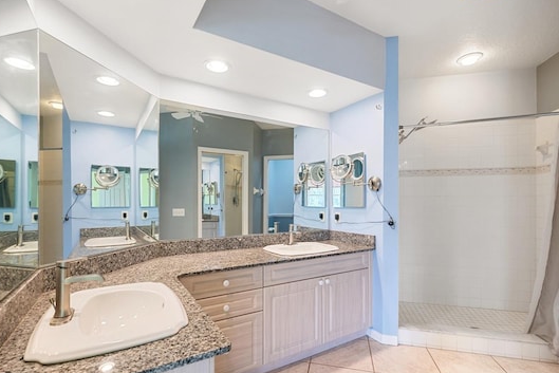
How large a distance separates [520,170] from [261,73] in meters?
2.75

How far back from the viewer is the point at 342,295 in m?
2.11

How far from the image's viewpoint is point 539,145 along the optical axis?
8.77 feet

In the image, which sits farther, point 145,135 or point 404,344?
point 404,344

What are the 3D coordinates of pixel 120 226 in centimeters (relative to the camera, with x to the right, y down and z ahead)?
(-99, 25, 159)

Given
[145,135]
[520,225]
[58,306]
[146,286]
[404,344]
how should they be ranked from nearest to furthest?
[58,306]
[146,286]
[145,135]
[404,344]
[520,225]

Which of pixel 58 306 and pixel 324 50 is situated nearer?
pixel 58 306

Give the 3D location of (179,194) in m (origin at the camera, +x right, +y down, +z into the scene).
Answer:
(-0.79, 0.07, 2.03)

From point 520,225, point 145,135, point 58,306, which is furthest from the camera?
point 520,225

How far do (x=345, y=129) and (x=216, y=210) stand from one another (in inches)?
58.5

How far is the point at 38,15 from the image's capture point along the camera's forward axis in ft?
3.84

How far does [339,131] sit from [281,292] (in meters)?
1.69

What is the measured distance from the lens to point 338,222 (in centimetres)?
266

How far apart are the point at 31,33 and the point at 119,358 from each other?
4.43 feet

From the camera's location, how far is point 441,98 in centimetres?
296

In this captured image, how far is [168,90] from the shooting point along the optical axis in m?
1.99

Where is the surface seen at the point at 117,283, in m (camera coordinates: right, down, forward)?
(-0.80, 0.48, 1.24)

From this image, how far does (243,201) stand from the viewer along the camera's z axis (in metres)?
2.34

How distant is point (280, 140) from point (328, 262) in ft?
4.04

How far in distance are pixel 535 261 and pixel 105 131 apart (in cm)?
386

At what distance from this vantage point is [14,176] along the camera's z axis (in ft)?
3.04

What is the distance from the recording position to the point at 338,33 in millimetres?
2045

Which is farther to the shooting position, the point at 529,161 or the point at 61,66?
the point at 529,161
